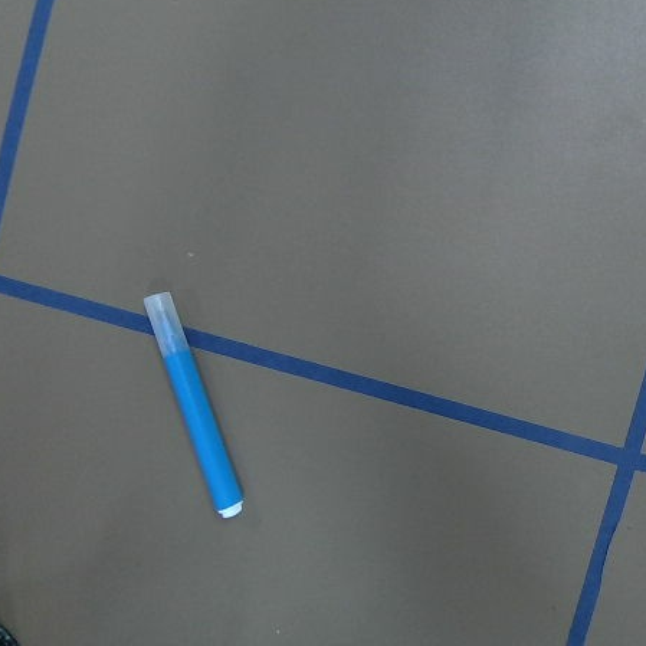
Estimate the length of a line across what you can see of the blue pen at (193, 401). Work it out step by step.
True span ≈ 13.3 cm
Edges: (155, 295), (234, 516)
Apparent span = √((234 − 155)² + (516 − 295)²) = 235 px
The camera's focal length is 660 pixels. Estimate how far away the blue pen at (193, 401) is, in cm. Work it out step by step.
Distance = focal length × true span / apparent span = 660 × 13.3 / 235 = 37.4 cm
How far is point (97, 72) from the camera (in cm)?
38.7
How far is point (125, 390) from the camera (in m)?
0.389
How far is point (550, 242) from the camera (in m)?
0.383
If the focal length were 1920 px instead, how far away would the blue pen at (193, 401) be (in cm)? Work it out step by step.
Distance = focal length × true span / apparent span = 1920 × 13.3 / 235 = 108.7 cm
